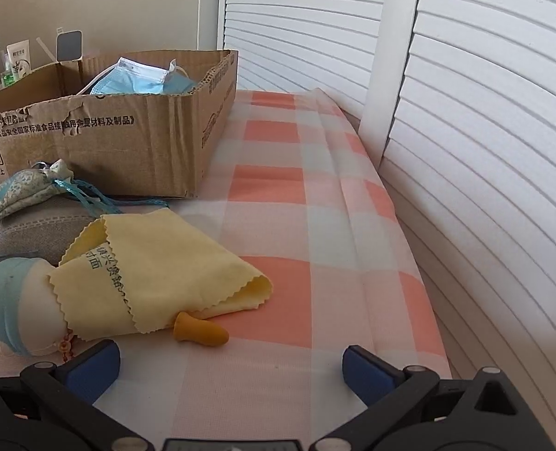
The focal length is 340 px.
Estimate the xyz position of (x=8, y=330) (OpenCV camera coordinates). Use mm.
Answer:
(-110, 40, 105)

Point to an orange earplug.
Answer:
(200, 331)

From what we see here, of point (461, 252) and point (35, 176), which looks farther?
point (461, 252)

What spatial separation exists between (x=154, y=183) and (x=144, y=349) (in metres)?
0.122

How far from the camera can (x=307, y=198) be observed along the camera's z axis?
10.07 inches

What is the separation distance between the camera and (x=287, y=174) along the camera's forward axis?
0.282 m

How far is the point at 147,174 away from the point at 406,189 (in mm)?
273

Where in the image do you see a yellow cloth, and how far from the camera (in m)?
(169, 272), 0.155 m

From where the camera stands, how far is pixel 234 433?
0.116 meters

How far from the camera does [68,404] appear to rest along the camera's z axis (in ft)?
0.192

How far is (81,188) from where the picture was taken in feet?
0.686

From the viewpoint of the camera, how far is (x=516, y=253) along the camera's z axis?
243 mm

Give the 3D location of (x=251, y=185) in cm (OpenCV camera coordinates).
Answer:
(-2.0, -3.1, 26.4)

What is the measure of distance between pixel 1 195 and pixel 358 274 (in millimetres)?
229

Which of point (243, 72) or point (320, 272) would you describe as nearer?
point (320, 272)

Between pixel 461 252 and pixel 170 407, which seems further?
pixel 461 252

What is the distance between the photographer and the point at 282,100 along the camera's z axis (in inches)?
17.86

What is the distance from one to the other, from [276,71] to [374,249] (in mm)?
582

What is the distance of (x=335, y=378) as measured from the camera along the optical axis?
14.2 centimetres
